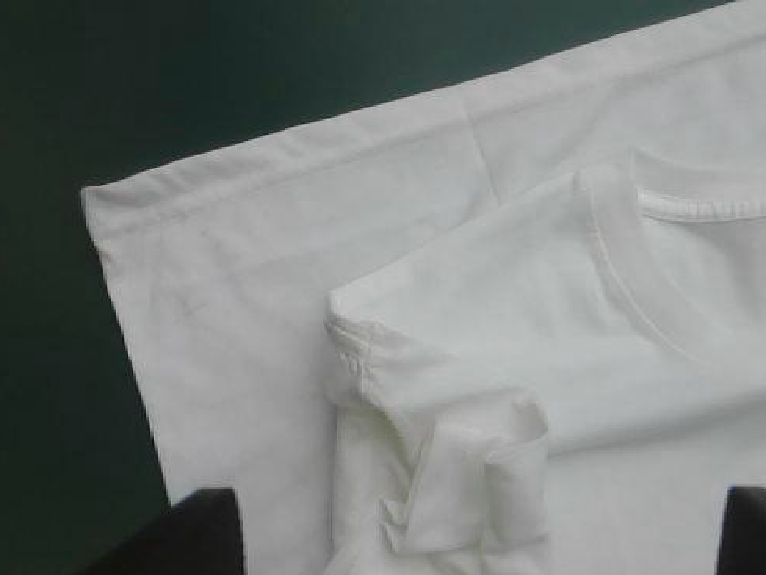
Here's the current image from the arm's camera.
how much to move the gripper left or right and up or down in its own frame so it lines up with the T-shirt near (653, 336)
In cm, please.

Right 7.6 cm, down 4.6 cm.

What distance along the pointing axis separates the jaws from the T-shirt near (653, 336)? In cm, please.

21.1 cm.

